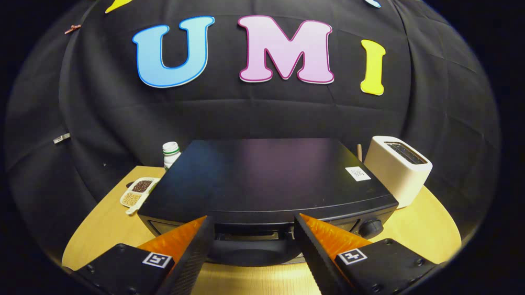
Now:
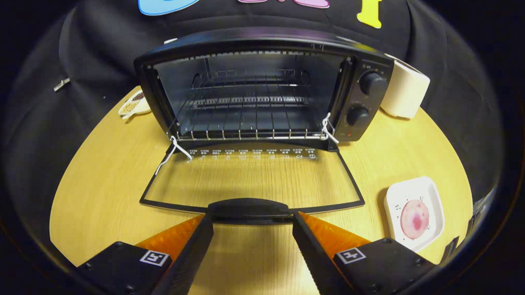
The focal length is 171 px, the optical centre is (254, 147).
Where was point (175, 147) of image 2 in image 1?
hidden
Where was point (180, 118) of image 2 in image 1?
hidden
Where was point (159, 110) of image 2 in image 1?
hidden
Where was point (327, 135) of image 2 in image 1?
hidden
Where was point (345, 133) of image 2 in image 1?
hidden
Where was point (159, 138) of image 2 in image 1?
hidden
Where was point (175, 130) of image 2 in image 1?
hidden
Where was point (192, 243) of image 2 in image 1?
on the gripper
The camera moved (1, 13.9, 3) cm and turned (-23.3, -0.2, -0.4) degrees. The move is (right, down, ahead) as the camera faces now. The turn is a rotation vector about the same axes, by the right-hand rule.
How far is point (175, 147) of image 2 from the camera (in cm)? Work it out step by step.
In image 1: hidden, so can't triangulate
Estimated depth: about 24.9 cm
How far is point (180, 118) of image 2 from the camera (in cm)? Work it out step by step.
In image 1: hidden, so can't triangulate
Estimated depth: about 25.8 cm
